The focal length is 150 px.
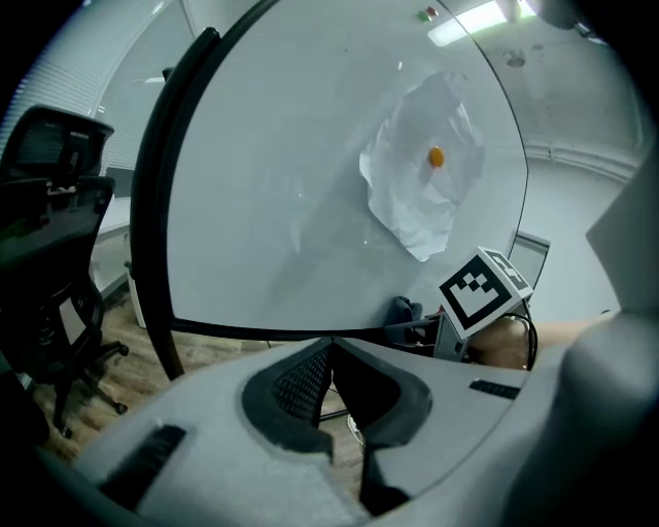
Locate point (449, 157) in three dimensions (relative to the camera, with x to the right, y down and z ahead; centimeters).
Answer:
(19.1, -17.2, 18.3)

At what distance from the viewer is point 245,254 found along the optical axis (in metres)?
0.146

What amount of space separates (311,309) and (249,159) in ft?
0.599

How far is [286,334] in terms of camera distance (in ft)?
0.655

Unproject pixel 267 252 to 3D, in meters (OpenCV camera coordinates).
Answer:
(-0.065, -0.013, 0.153)

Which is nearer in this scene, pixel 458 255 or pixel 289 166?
pixel 289 166

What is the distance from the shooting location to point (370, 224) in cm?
18.2

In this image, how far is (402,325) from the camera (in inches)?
7.29

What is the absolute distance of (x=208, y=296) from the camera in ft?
0.476

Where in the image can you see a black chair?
[51, 205]

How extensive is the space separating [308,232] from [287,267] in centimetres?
4.4

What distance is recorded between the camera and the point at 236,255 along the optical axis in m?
0.142

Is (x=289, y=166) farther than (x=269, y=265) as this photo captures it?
No

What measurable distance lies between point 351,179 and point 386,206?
2.14 inches

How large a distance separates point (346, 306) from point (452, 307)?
13.6 centimetres

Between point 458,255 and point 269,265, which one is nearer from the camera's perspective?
point 269,265

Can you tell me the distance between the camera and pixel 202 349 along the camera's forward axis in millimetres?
793

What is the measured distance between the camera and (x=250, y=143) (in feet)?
0.358
